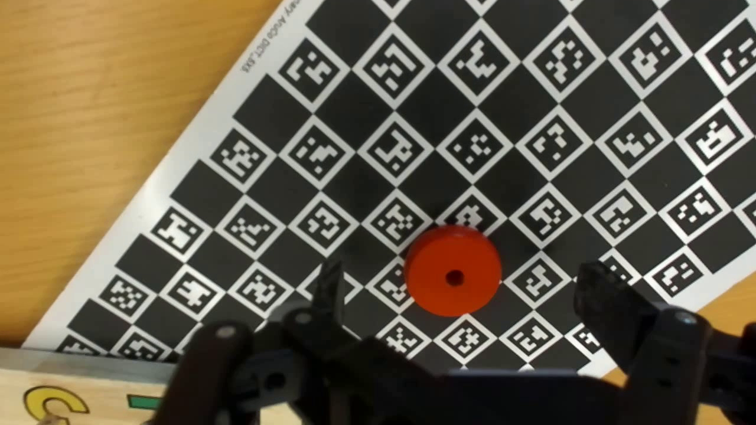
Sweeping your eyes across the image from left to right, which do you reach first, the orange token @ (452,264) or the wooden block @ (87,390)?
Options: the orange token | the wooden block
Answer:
the wooden block
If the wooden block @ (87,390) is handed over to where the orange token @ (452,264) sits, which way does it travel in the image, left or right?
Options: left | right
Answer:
right
